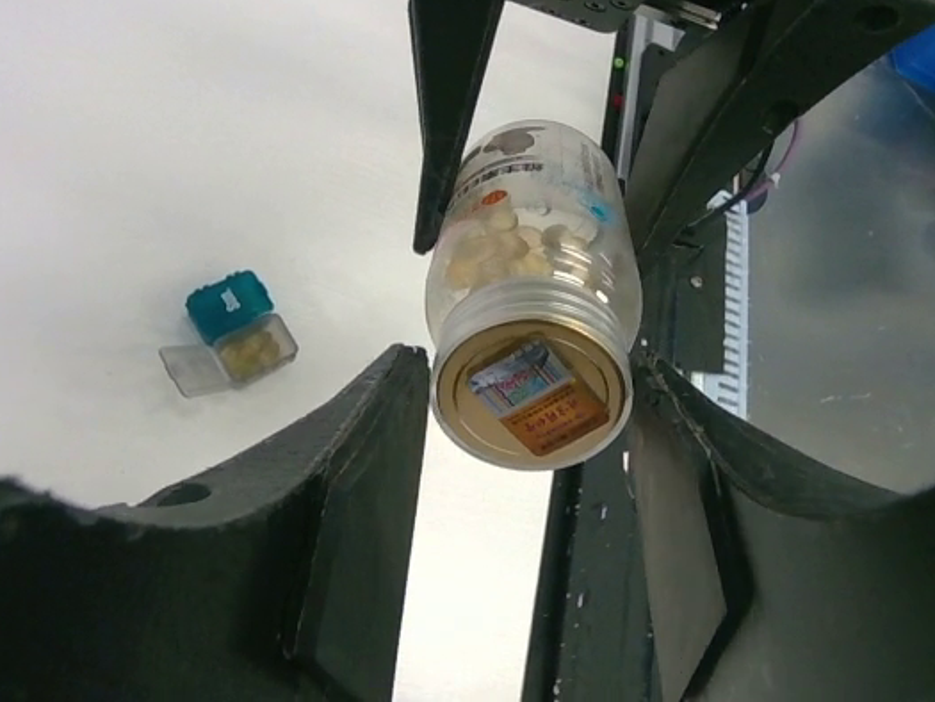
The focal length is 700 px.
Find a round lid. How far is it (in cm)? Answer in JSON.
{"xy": [529, 394], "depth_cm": 13.5}
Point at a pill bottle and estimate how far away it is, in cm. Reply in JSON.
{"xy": [533, 291], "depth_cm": 13.3}
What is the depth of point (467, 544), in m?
0.40
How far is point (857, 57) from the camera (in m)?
0.14
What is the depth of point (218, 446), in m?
0.37
